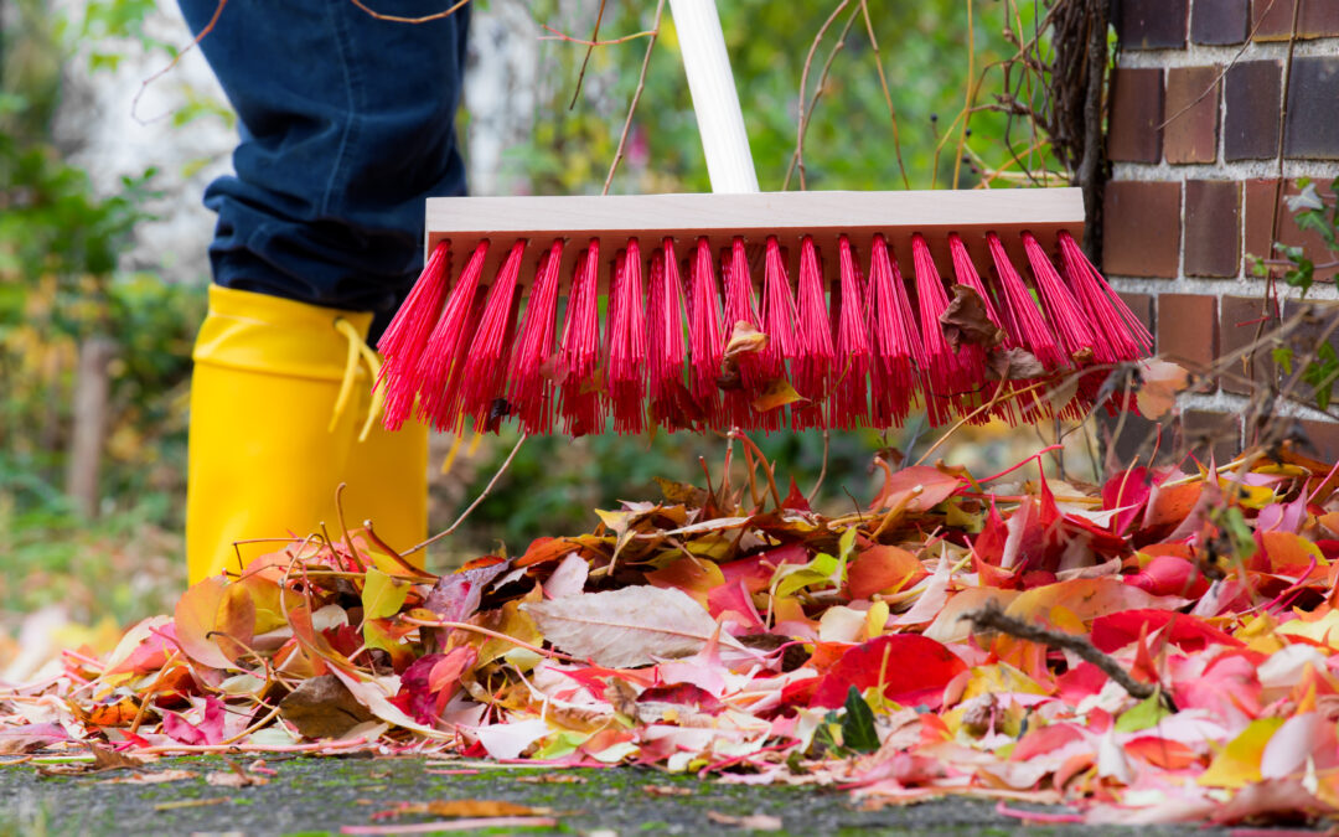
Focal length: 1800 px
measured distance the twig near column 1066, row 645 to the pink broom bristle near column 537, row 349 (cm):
42
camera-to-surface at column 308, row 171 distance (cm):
130
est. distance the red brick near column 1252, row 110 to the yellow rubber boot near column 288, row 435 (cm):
71
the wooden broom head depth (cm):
115
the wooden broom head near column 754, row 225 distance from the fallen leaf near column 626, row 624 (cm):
30
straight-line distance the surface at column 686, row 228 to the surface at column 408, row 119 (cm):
28
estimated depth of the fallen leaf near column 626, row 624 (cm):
98
